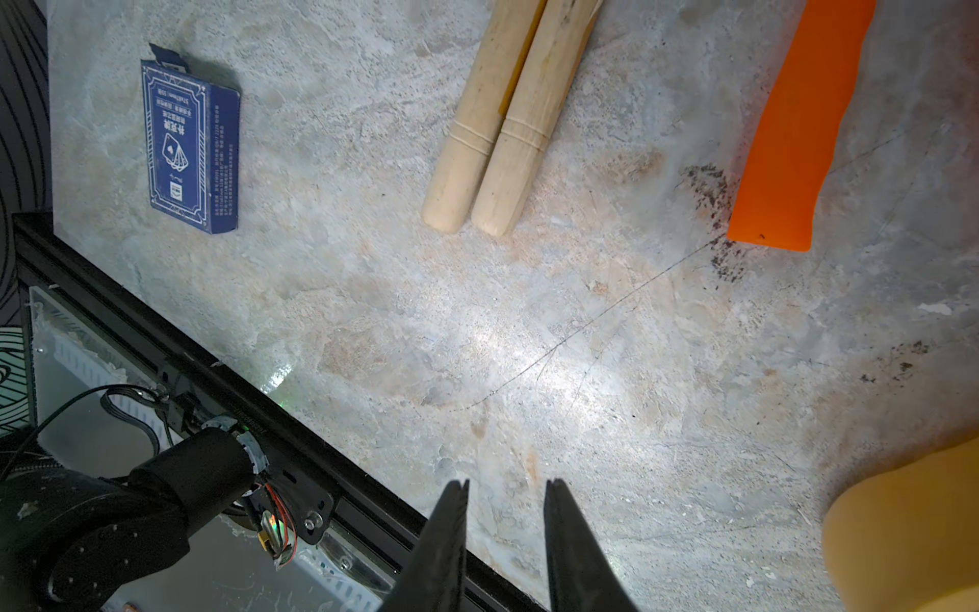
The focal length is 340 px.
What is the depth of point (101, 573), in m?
0.197
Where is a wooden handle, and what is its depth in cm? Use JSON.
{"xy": [484, 103], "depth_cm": 16.3}
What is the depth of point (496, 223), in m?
0.173
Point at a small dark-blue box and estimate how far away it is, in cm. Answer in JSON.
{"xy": [188, 107], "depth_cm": 21.8}
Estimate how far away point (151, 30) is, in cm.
23.6
